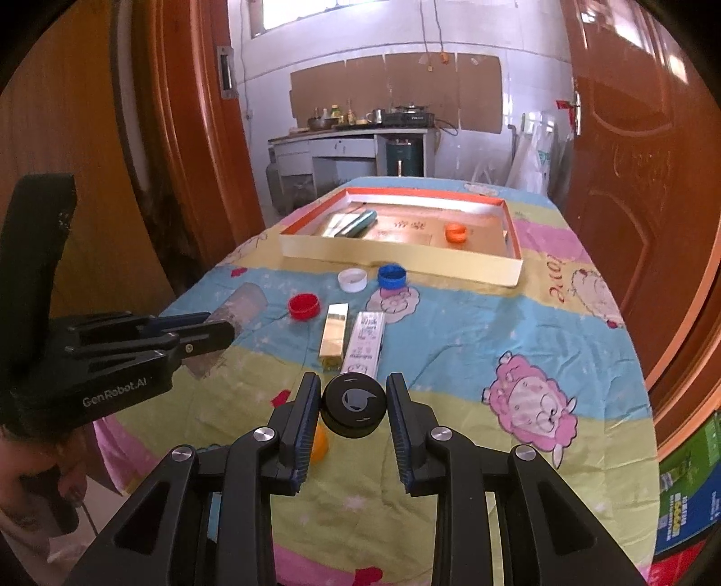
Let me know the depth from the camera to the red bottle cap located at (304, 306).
The z-distance from the camera to the red bottle cap located at (304, 306) is 10.6 inches.
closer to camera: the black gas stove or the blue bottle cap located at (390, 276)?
Between the blue bottle cap located at (390, 276) and the black gas stove, the nearer to the camera turns out to be the blue bottle cap.
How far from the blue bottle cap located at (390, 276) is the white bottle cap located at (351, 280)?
Between the white bottle cap located at (351, 280) and the blue bottle cap located at (390, 276), the distance is 1.6 inches.
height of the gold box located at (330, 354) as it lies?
In this pose, the height of the gold box located at (330, 354) is 0.6 inches.
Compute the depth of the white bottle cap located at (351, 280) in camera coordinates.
The white bottle cap located at (351, 280) appears at a camera distance of 11.5 inches.
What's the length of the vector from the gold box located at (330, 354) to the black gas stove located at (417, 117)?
distance from the gold box located at (330, 354) to the black gas stove located at (417, 117) is roughly 67.4 inches
